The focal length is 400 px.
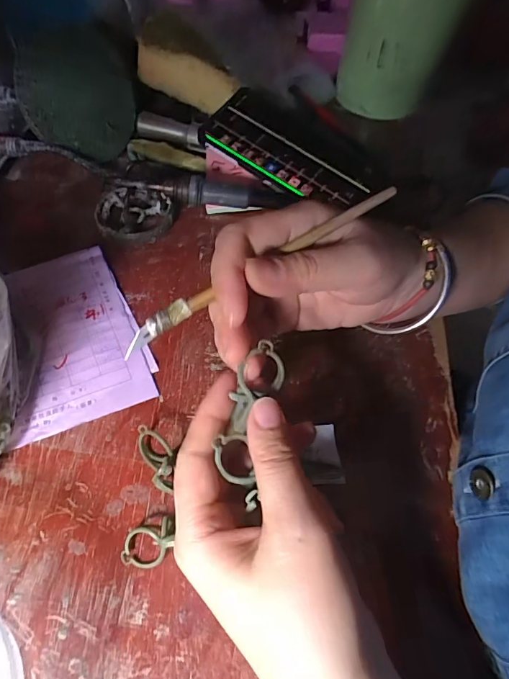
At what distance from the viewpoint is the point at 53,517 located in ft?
0.727

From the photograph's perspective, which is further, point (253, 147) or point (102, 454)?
point (253, 147)

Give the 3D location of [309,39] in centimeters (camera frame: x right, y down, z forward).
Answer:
(6.4, -36.4, 53.6)

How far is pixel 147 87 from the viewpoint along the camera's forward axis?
1.464 ft

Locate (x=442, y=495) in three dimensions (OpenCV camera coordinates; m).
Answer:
(0.116, 0.098, 0.257)

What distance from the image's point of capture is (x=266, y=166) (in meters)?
0.374

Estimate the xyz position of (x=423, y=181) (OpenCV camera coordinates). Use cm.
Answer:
(16.4, -15.3, 43.1)

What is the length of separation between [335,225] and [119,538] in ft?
0.686

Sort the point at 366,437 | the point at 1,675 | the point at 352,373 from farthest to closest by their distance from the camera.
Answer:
the point at 352,373 → the point at 366,437 → the point at 1,675

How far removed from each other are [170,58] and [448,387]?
0.407 meters

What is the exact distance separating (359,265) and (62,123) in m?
0.326

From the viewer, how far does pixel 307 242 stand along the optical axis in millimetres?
210

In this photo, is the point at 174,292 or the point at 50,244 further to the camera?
the point at 50,244

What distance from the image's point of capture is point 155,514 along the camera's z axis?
230mm

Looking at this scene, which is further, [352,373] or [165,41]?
[165,41]

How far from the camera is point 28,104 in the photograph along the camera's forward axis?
35.0 centimetres

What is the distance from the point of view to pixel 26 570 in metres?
0.205

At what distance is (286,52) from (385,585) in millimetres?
553

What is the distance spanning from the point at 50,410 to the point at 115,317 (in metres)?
0.086

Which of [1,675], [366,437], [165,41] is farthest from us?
[165,41]

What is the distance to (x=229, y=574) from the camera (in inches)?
5.81

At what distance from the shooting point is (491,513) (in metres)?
0.212

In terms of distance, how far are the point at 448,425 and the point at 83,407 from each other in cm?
24.9
